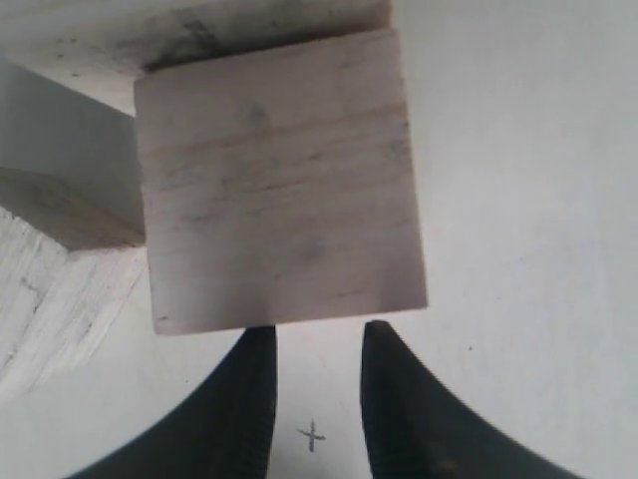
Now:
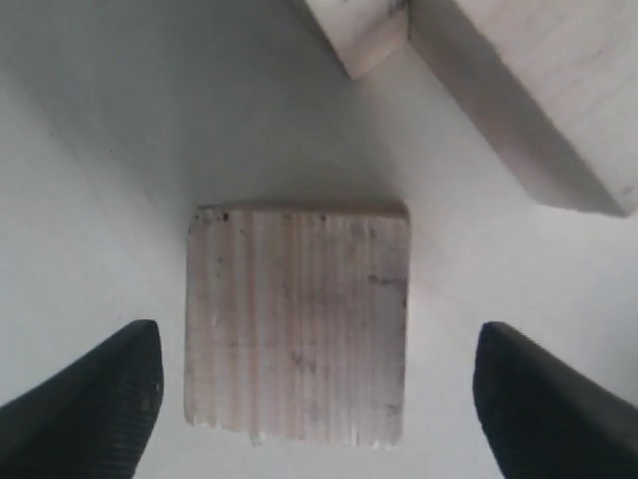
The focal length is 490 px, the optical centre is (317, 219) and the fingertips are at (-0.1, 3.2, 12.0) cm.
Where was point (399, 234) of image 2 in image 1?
[54, 263]
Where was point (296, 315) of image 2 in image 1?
out of view
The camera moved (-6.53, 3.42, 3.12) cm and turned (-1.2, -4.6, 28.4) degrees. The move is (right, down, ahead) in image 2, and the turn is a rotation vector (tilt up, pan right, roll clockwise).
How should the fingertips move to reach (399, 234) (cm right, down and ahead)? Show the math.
Match in image 1: (54, 263)
Lens distortion: small
Without the rotation = (54, 263) rotated by (1.2, 4.6, -28.4) degrees = (149, 357)
Disparity in x = 149 - 399 = -250 px
Pixels from centre = 149 - 317 = -168 px
Depth = (focal length * move right - pixels from centre * move ahead) / disparity = (490 * (-6.53) - (-168) * 3.12) / (-250) = (-3199.7 - (-524.16)) / (-250) = -2675.54 / (-250) = 10.7 cm
Right of the camera = (x - centre x) * depth / focal length = (399 - 317) * 10.7 / 490 = 1.8 cm
Down from the camera = (y - centre y) * depth / focal length = (234 - 219) * 10.7 / 490 = 0.3 cm
From the fingertips = (right, down, depth) - fingertips = (1.8, 0.3, 10.7) - (-0.1, 3.2, 12.0) = (1.9, -2.9, -1.3) cm
Between the fingers? no
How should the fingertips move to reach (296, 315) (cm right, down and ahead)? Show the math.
Match in image 1: out of view, so can't triangulate
Depth by eye: about 10.6 cm
Right of the camera = (x - centre x) * depth / focal length = (296 - 317) * 10.6 / 490 = -0.5 cm
Down from the camera = (y - centre y) * depth / focal length = (315 - 219) * 10.6 / 490 = 2.1 cm
From the fingertips = (right, down, depth) - fingertips = (-0.5, 2.1, 10.6) - (-0.1, 3.2, 12.0) = (-0.4, -1.1, -1.4) cm
Between the fingers? maybe
